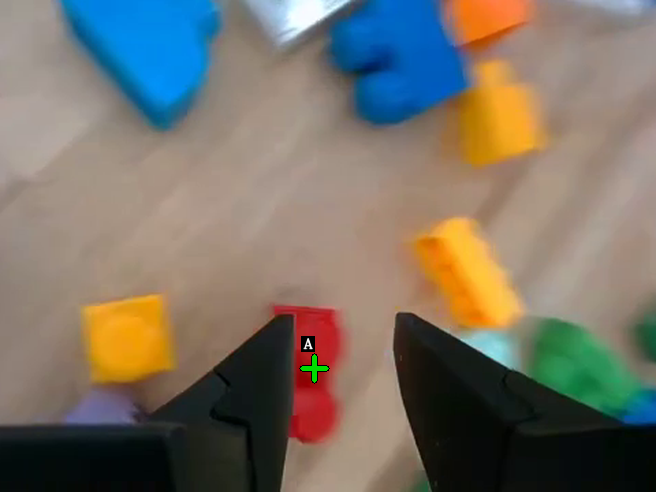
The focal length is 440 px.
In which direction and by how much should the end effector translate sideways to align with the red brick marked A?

4 millimetres left

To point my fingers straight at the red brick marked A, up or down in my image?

down

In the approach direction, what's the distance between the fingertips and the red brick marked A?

75 millimetres

